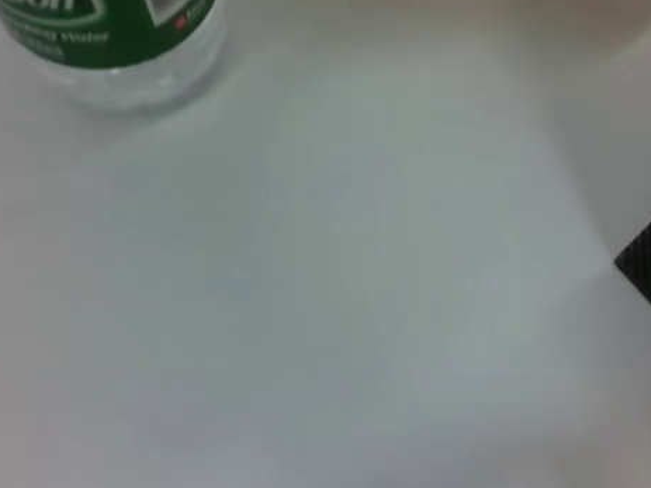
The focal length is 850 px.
> Say the depth of pixel (603,485). [metres] Digits only.
0.203
> What depth does the camera see pixel (276,245) at? [metres] Digits only.
0.228
> I want to know how far pixel (281,346) is from the camera. [metres] Digits only.
0.218
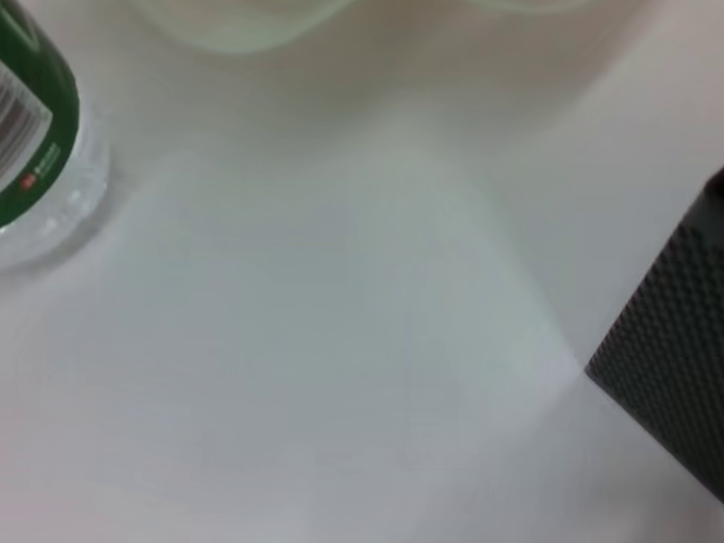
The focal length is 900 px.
> Say the depth of pixel (251,261). [metres] Digits only.
0.221
> What depth does the camera see pixel (583,392) at? [metres] Digits only.
0.203
> I want to know how far pixel (583,153) is from the camera. [metres] Digits only.
0.220
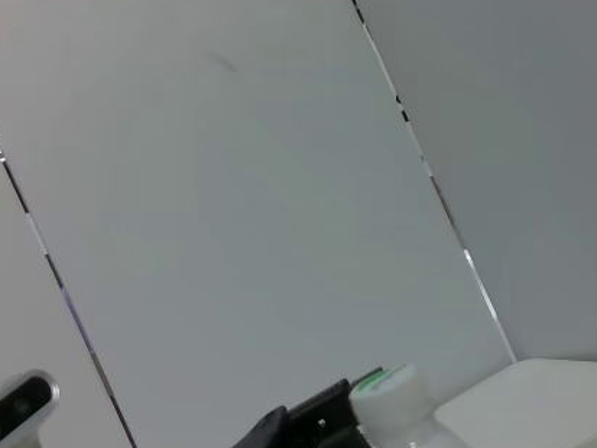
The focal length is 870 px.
> Say the depth of pixel (483,168). [metres] Digits only.
0.898
> What depth does the camera see pixel (171,236) at? [metres] Digits only.
0.906
> I want to know how far pixel (179,406) is from the camera. [metres] Digits only.
0.899
